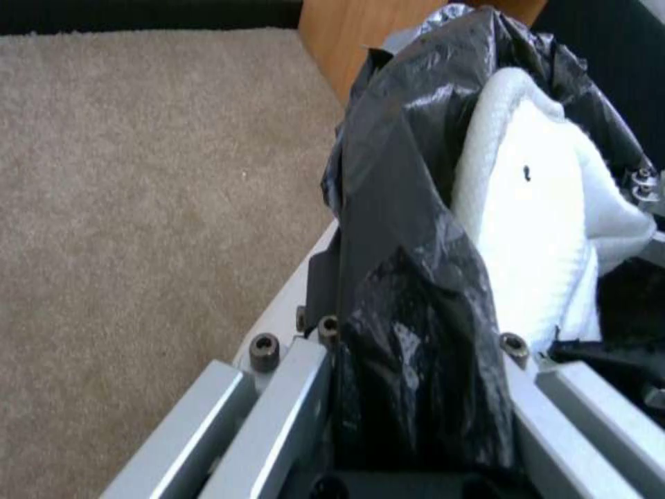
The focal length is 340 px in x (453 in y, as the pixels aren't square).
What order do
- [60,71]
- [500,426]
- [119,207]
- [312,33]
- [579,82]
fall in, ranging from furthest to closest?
[312,33], [60,71], [119,207], [579,82], [500,426]

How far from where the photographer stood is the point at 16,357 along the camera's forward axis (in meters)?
0.333

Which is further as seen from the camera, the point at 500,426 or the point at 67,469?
the point at 67,469

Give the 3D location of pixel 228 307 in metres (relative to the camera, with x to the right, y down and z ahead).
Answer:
(-0.135, 0.058, 0.442)

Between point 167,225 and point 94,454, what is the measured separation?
220mm

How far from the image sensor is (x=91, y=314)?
375mm

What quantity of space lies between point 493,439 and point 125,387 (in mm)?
394

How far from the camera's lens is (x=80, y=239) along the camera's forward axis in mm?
406

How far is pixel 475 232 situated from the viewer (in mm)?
107

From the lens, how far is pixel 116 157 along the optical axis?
0.472m

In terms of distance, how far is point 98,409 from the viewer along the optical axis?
1.117 feet

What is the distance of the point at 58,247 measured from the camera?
0.393 m

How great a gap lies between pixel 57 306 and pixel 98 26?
38.4 cm

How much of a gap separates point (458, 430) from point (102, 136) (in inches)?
22.08

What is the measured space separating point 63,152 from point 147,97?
143mm

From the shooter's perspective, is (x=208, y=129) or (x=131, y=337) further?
(x=208, y=129)

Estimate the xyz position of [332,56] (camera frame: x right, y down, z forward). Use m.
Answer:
(0.002, -0.313, 0.728)

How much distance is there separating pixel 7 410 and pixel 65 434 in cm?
5.2

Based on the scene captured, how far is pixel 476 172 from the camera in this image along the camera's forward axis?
4.23 inches

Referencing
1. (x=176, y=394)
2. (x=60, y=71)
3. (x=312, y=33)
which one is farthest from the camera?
(x=312, y=33)

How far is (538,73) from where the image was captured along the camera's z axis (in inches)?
5.76

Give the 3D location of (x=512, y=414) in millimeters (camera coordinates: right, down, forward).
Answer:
(39, 27, 71)

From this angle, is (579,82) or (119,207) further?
(119,207)
